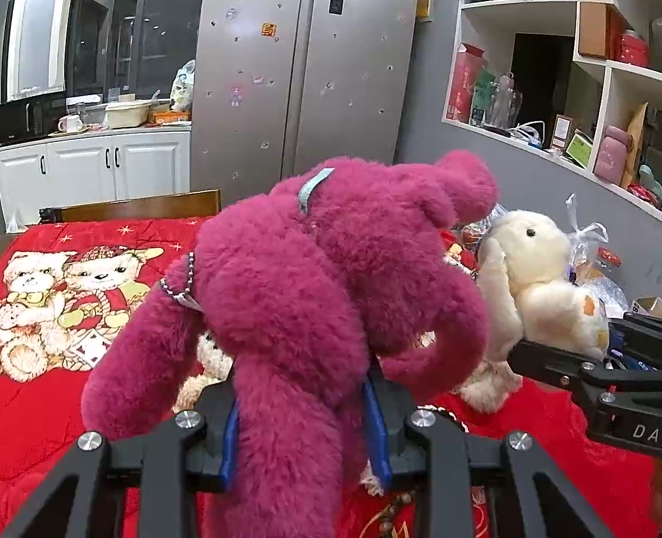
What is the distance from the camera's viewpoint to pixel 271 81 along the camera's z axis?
3.783ft

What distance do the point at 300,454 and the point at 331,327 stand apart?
0.036 meters

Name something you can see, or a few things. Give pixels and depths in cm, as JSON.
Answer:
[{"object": "pink plush", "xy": [315, 296], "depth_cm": 9.4}]

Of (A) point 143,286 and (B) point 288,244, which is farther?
(A) point 143,286

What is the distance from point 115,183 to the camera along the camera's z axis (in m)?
1.499

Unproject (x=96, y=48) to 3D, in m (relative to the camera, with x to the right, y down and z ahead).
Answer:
(-1.481, -1.444, 1.396)

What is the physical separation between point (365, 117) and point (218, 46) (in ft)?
2.230

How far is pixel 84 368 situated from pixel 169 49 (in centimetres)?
211.6

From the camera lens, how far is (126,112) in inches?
55.59

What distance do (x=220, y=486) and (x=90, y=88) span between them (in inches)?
96.23

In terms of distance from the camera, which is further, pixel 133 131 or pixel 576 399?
pixel 133 131

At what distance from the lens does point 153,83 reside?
1.658m

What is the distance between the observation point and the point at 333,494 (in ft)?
0.248

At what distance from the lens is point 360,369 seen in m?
0.096

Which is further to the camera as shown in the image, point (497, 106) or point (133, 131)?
point (133, 131)

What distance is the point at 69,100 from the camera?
1378 millimetres

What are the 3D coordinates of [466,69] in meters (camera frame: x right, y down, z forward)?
(0.524, -0.742, 1.018)

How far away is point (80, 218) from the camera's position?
599mm
